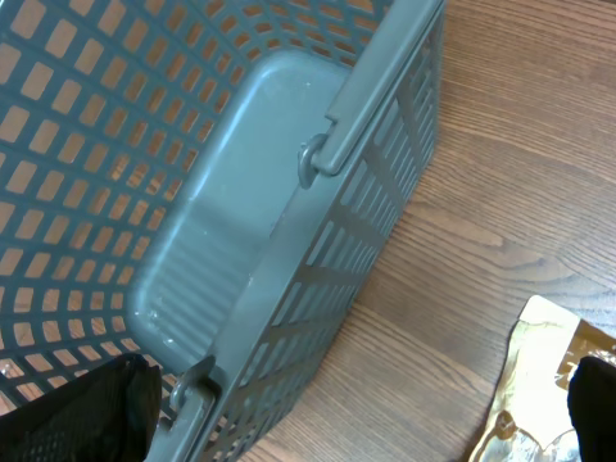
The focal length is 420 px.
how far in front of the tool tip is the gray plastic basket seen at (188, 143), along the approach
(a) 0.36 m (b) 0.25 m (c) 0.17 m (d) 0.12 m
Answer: a
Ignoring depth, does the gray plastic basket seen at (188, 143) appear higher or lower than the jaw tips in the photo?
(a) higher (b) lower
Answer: a
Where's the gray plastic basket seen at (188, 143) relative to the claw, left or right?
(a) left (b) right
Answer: a
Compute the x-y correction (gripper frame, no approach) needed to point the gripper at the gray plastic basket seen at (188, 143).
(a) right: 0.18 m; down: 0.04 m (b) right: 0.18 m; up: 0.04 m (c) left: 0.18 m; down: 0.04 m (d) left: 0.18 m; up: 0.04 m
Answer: c
